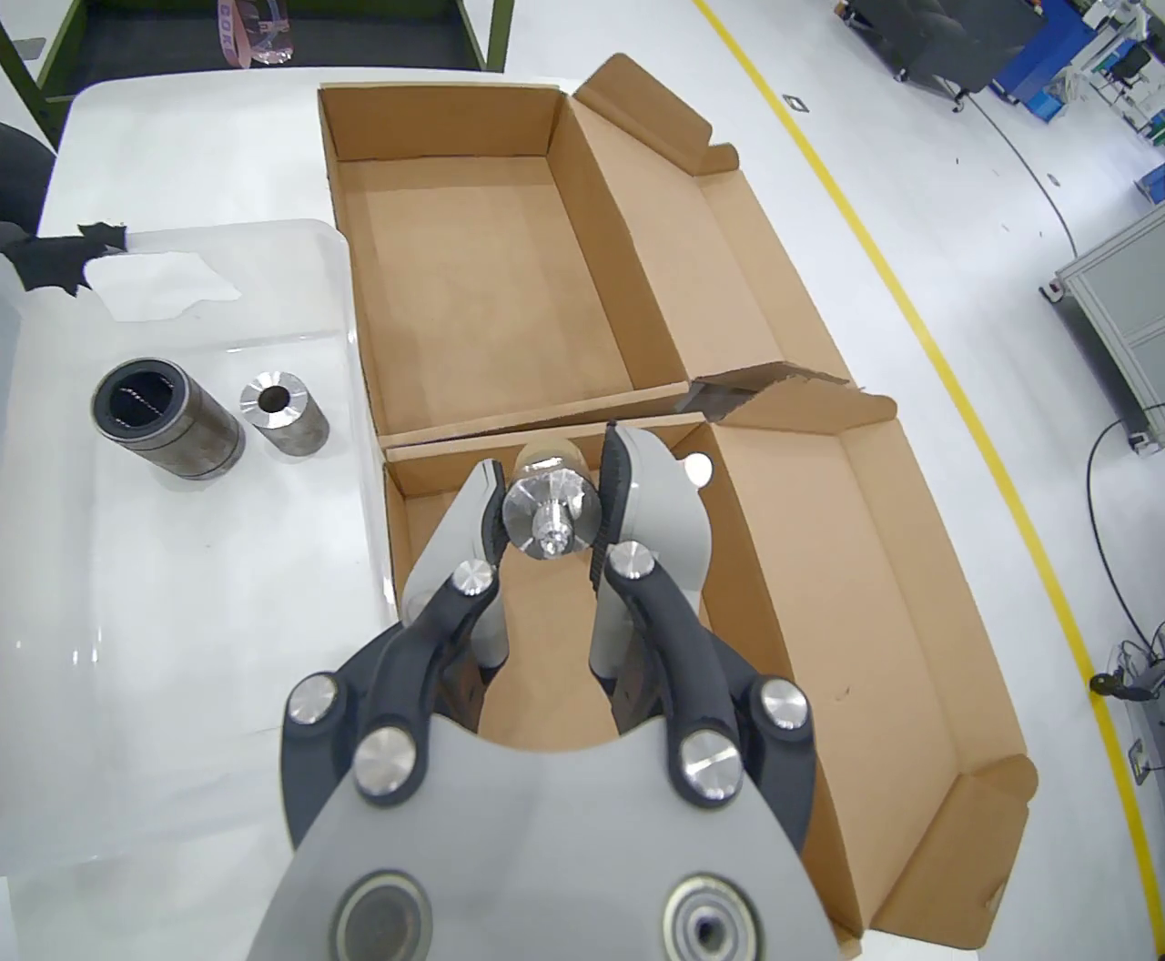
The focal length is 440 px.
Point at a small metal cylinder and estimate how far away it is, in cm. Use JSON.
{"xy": [284, 414], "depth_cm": 25.7}
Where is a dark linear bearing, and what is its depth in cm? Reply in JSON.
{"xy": [168, 419], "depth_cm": 22.3}
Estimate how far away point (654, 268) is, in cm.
34.6
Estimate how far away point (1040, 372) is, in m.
1.68
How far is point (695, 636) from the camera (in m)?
0.07
